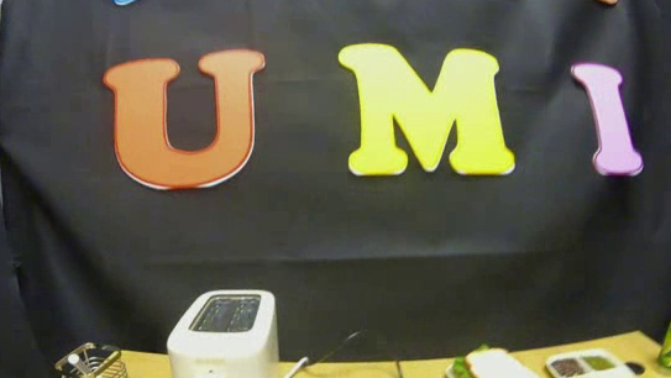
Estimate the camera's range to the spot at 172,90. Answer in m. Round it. 0.70m
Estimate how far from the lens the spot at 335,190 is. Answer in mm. 735mm
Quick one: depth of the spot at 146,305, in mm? 669mm
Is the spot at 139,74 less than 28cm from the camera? no
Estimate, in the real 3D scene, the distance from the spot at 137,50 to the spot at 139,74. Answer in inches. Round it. 3in
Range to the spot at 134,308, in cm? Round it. 67cm
